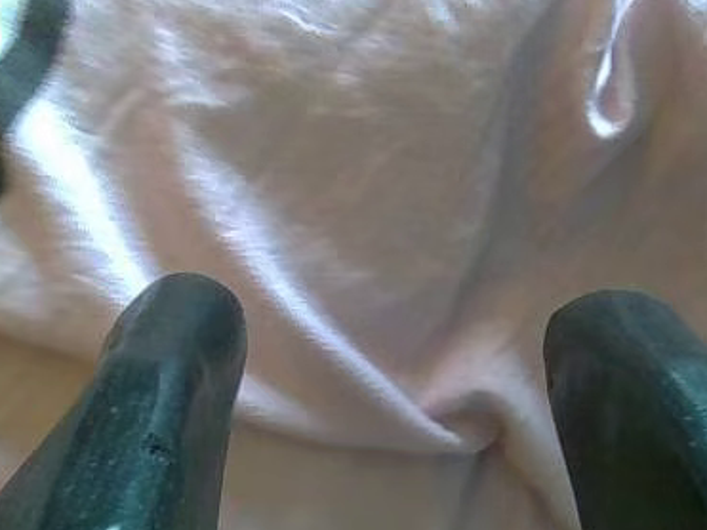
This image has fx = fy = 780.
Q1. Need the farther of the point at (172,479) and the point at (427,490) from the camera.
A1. the point at (427,490)

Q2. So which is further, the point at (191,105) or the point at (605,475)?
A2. the point at (191,105)

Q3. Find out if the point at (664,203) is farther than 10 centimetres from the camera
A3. yes

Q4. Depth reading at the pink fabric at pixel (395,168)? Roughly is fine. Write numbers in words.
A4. fifteen centimetres

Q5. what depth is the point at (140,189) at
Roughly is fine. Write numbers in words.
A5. fifteen centimetres

